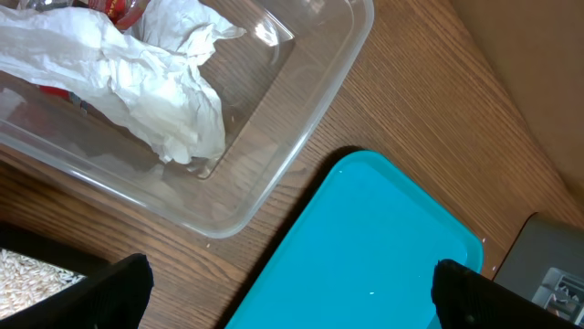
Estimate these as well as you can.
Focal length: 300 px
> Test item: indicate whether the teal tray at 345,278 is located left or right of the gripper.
Going by the photo, right.
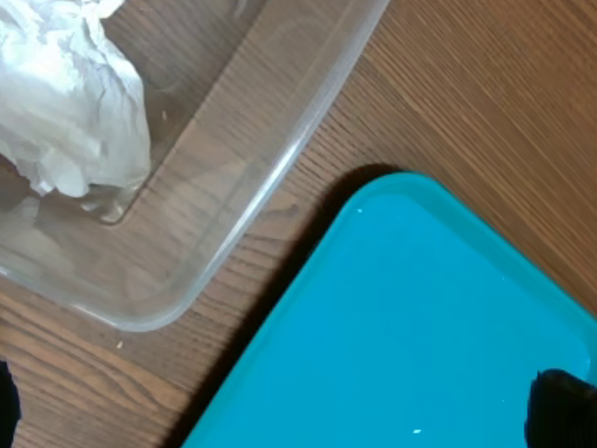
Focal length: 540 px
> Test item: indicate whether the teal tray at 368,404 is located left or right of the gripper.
Going by the photo, right.
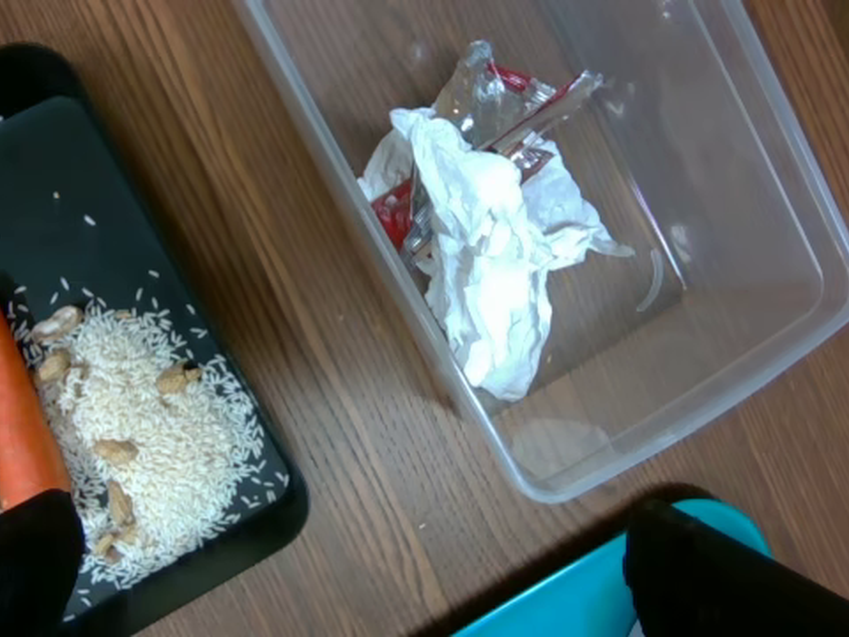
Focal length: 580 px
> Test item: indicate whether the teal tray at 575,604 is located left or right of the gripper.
Going by the photo, right.
